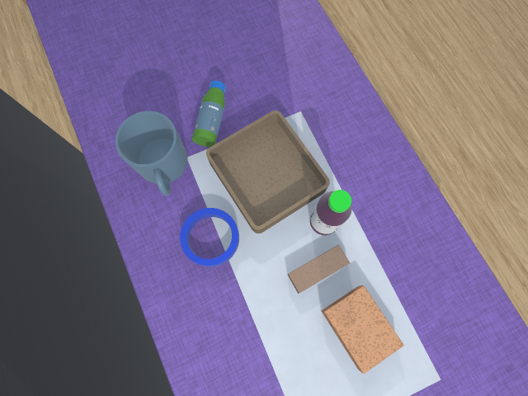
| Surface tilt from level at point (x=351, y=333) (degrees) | 0 |
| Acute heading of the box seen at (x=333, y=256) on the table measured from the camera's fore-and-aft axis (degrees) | 61 |
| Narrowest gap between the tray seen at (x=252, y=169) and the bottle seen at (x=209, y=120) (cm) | 0.8 |
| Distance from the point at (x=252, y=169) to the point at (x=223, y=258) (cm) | 16.9 |
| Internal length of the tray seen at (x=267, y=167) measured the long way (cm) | 16.0 |
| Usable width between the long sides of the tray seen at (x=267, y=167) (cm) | 14.3 |
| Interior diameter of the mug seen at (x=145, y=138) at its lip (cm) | 8.9 |
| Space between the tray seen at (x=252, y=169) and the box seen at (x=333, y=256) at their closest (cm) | 8.3 |
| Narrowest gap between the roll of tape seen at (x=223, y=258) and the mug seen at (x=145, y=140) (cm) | 4.9 |
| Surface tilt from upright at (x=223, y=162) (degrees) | 90 |
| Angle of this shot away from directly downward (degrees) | 15 |
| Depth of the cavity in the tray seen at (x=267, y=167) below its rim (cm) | 3.1 |
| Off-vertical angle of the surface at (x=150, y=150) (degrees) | 90 |
